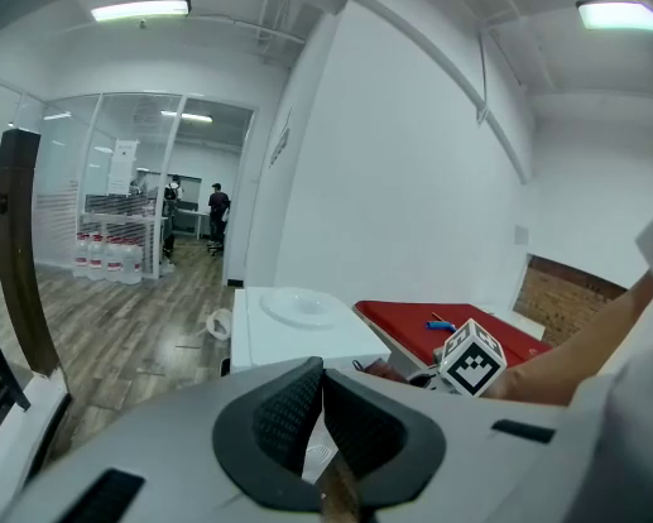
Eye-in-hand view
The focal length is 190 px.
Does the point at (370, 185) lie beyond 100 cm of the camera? no
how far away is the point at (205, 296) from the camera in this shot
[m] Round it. about 1.95 m
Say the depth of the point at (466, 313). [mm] about 1034 mm
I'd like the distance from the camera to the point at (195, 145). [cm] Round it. about 380 cm
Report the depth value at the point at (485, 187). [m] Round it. about 1.09 m
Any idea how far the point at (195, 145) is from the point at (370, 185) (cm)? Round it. about 526 cm
